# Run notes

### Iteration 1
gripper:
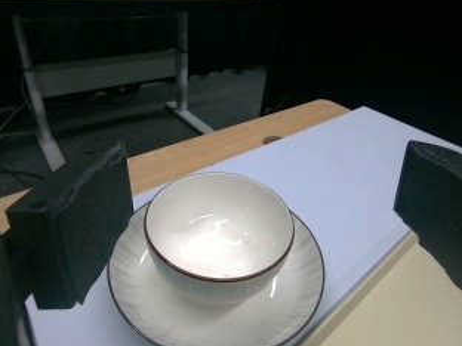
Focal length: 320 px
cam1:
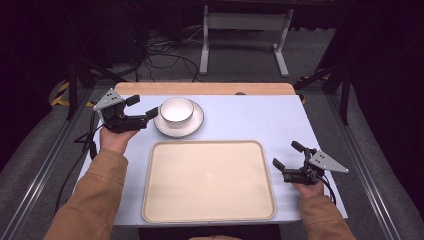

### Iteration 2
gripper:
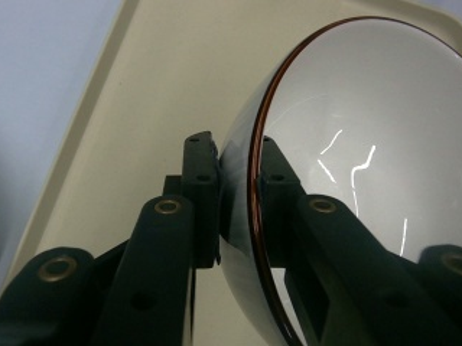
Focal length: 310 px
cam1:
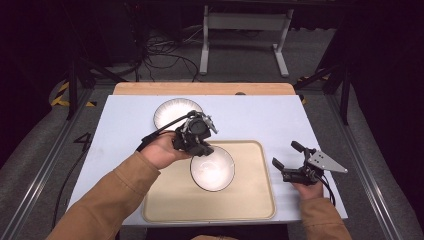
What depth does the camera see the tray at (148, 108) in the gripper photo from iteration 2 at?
Approximately 9.1 inches.
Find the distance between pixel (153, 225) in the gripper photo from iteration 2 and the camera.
The depth is 2.7 inches.
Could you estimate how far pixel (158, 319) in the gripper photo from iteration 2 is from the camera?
Approximately 1.8 inches.
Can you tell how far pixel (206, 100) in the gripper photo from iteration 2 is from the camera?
Pixel (206, 100) in the gripper photo from iteration 2 sits about 9.3 inches away.
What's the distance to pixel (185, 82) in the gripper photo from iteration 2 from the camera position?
Roughly 9.3 inches from the viewpoint.
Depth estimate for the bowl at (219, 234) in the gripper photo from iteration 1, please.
I'd say 11.4 inches.
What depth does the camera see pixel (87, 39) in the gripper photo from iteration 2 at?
Approximately 9.3 inches.
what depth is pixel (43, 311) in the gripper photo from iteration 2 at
The depth is 1.9 inches.
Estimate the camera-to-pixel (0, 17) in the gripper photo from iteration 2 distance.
It's about 9.1 inches away.
